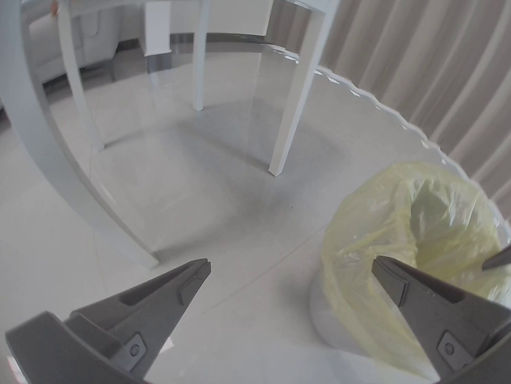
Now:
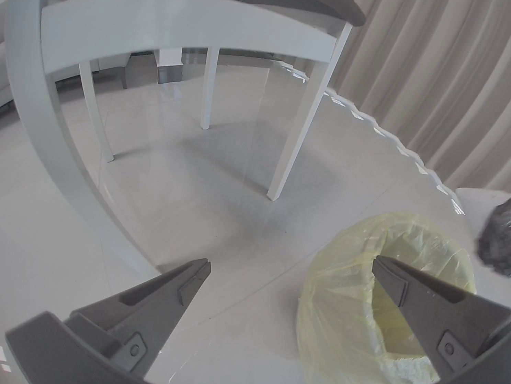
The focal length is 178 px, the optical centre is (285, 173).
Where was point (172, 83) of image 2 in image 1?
[161, 71]
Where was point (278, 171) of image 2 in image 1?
[279, 141]
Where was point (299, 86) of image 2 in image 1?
[293, 66]
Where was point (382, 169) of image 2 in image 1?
[385, 143]
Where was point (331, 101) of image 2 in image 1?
[328, 80]
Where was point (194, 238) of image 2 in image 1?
[193, 220]
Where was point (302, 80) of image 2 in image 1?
[295, 61]
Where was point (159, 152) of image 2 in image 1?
[152, 136]
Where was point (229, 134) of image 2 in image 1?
[225, 113]
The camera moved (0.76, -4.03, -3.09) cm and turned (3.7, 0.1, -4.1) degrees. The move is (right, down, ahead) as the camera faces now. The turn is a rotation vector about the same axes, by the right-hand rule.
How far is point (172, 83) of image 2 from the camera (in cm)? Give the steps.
Same point in image 1: (161, 71)
Lens distortion: too large to triangulate
Depth by eye ≈ 78.6 cm
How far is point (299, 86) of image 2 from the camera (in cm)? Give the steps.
Same point in image 1: (293, 66)
Lens distortion: too large to triangulate
Depth by eye ≈ 132.0 cm
